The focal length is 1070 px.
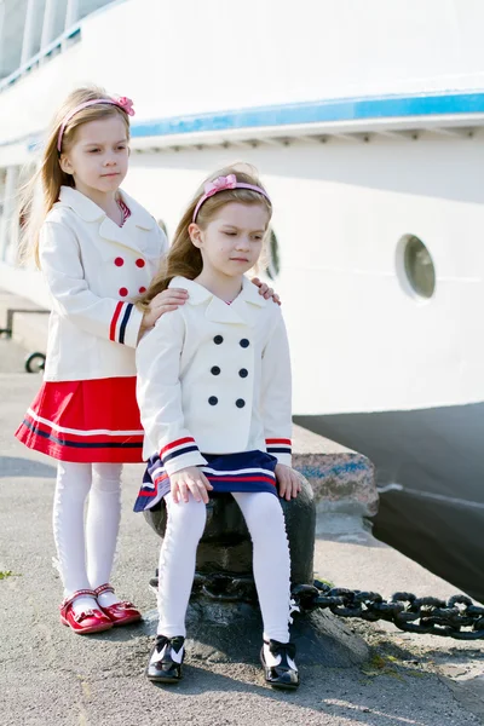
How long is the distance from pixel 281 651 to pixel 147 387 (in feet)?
2.43

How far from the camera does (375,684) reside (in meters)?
2.70

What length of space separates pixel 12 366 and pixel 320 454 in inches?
196

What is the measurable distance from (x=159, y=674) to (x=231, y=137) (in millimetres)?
4754

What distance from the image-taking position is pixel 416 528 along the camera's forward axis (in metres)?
6.40

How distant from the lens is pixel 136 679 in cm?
262

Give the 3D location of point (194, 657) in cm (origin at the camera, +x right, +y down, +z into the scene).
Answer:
(-12, 76, 275)

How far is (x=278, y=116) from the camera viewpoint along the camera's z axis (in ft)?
20.3

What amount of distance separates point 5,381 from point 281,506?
488cm

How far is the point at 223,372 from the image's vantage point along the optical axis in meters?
2.75

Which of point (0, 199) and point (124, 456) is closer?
point (124, 456)

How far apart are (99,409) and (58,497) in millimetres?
307

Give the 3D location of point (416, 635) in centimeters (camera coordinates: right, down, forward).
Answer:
(56, 87, 340)

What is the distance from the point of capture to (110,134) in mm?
2998

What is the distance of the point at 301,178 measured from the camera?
6148 mm

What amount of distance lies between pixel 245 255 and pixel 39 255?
657 mm

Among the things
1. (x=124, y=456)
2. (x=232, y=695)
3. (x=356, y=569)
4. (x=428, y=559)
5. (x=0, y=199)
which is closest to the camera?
(x=232, y=695)

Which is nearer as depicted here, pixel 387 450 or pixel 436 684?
pixel 436 684

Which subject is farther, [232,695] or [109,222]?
[109,222]

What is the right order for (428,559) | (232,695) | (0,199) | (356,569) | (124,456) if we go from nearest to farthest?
(232,695) < (124,456) < (356,569) < (428,559) < (0,199)

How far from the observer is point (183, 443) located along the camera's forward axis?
8.73 feet

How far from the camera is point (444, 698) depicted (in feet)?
8.73

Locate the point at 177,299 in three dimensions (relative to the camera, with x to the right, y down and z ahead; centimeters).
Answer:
(-17, -16, 277)
